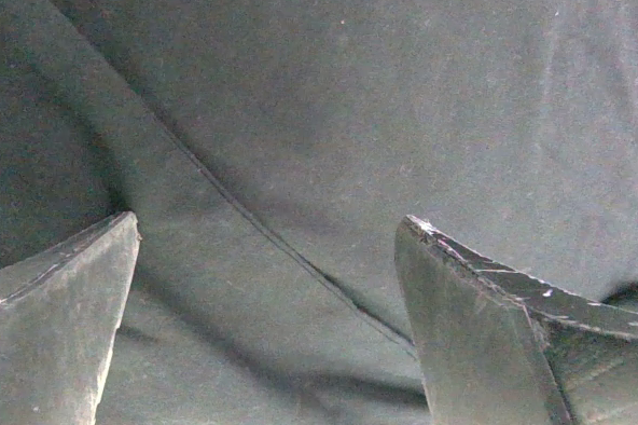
Question: Relative to my gripper, is the cloth seen at 333,70 on the left or the right?
Answer: The answer is right.

